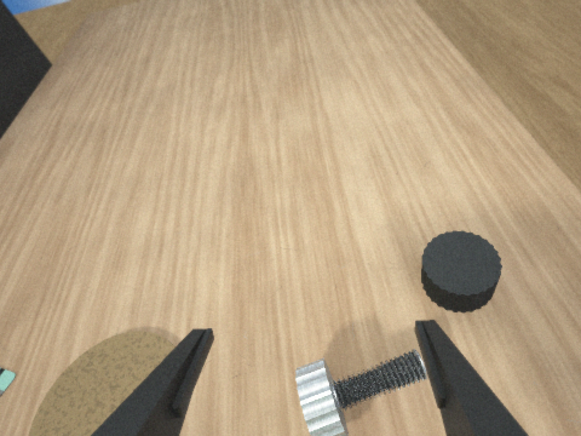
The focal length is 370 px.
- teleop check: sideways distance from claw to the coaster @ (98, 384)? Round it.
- Left 14 centimetres
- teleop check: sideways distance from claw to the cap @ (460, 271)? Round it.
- Right 8 centimetres
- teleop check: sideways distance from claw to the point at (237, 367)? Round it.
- Left 5 centimetres
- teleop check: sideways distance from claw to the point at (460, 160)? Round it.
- Right 11 centimetres
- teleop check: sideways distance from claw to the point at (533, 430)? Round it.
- Right 10 centimetres
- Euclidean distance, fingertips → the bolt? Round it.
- 7 centimetres
